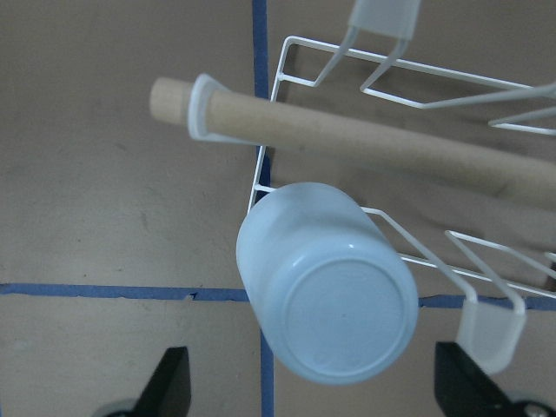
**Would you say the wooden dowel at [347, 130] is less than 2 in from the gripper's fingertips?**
No.

